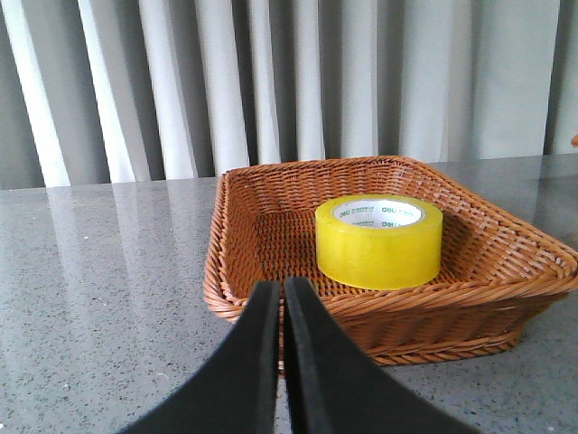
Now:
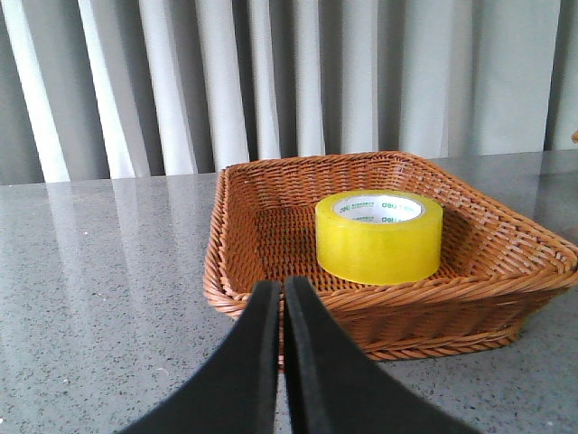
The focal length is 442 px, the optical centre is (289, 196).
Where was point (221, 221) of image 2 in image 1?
[221, 226]
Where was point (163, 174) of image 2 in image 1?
[163, 178]
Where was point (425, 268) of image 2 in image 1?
[425, 273]
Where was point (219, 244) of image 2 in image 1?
[220, 249]
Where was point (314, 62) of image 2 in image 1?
[314, 67]
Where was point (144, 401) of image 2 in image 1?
[145, 407]
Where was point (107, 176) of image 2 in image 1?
[107, 181]
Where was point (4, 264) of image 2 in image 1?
[5, 269]
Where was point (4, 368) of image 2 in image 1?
[4, 373]
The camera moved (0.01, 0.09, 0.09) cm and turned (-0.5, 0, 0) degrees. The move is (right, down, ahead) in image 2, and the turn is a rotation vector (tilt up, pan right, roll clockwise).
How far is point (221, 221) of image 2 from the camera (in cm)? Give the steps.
Match in image 1: (221, 226)
Lens distortion: small
Without the rotation = (221, 226) rotated by (0.5, 0, 0) degrees = (221, 222)
Parallax in y = 222 − 221 = 1 px, too small to triangulate
Estimated depth ≈ 36.9 cm
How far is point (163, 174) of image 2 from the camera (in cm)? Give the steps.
Match in image 1: (163, 178)
Lens distortion: small
Without the rotation = (163, 178) rotated by (0.5, 0, 0) degrees = (163, 174)
Parallax in x = 163 − 163 = 0 px, too small to triangulate
Estimated depth ≈ 79.1 cm
